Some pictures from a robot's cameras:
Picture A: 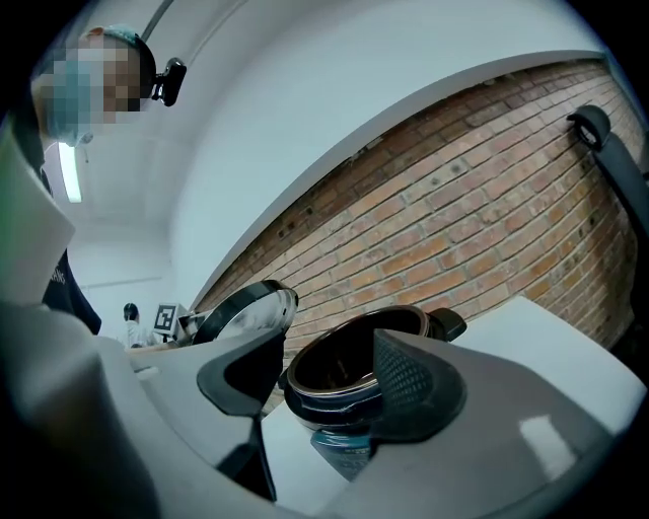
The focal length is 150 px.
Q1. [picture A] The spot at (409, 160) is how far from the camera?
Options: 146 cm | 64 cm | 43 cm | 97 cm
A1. 43 cm

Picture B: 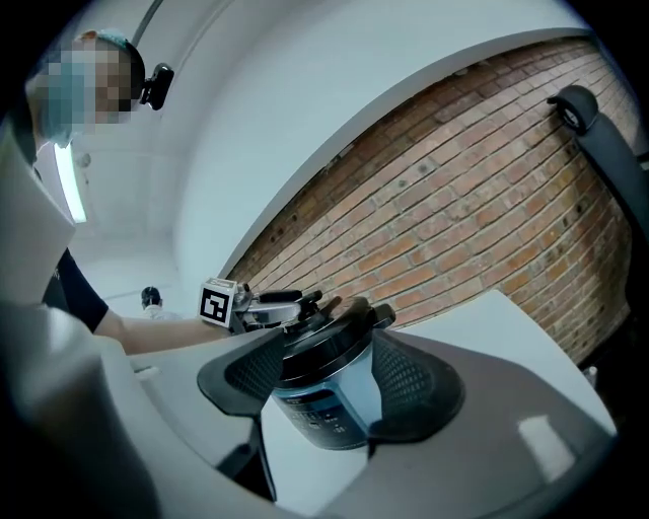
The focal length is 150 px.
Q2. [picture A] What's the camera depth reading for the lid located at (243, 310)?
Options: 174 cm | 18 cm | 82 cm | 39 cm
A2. 18 cm

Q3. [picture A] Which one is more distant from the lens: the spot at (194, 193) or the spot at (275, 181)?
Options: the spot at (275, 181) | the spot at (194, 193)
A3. the spot at (194, 193)

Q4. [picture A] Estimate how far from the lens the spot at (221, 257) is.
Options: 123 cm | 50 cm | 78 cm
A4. 78 cm

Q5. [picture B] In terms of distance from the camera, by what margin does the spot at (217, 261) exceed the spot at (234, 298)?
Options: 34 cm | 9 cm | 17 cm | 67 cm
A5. 67 cm

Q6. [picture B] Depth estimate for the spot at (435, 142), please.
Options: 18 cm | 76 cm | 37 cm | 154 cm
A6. 37 cm

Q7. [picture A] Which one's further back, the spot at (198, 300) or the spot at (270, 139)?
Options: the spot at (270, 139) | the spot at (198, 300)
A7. the spot at (198, 300)

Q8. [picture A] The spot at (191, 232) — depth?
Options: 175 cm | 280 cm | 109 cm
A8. 109 cm

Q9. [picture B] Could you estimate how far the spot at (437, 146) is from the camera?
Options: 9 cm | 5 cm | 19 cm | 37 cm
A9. 37 cm

